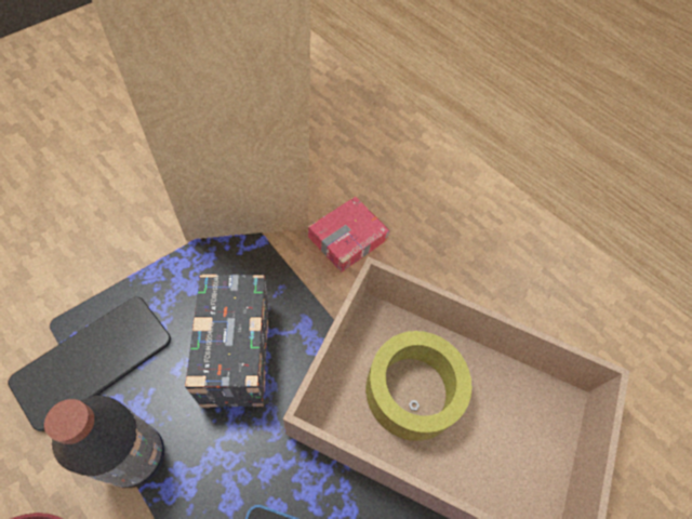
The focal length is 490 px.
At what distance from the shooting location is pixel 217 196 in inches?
22.66

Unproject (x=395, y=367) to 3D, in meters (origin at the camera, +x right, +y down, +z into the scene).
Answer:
(0.057, 0.125, 0.572)

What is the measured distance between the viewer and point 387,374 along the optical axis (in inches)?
22.32

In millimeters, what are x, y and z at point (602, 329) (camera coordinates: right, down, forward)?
(325, 88, 623)

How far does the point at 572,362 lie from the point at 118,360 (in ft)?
1.642

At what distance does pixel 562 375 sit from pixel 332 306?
0.922 ft

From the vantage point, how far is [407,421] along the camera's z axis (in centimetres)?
49.5

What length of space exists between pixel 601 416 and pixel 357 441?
258 millimetres

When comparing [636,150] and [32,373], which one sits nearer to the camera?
[32,373]

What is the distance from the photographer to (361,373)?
0.565 m

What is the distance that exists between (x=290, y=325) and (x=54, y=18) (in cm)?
70.3

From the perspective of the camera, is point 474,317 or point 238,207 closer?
point 474,317

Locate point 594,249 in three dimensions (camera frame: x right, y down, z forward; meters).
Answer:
(0.345, -0.014, 0.684)

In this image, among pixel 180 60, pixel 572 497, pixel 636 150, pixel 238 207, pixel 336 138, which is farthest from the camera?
pixel 636 150

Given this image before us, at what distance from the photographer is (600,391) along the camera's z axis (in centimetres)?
54.2

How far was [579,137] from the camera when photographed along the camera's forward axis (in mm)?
1940

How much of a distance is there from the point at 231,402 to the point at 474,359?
0.926 ft

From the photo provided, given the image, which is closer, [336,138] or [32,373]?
[32,373]

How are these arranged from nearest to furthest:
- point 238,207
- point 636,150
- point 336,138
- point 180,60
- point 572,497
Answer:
1. point 180,60
2. point 572,497
3. point 238,207
4. point 336,138
5. point 636,150

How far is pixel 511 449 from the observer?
0.535 m

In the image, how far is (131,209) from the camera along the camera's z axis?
0.661m

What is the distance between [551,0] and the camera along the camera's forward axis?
7.889ft

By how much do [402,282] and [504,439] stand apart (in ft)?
0.669
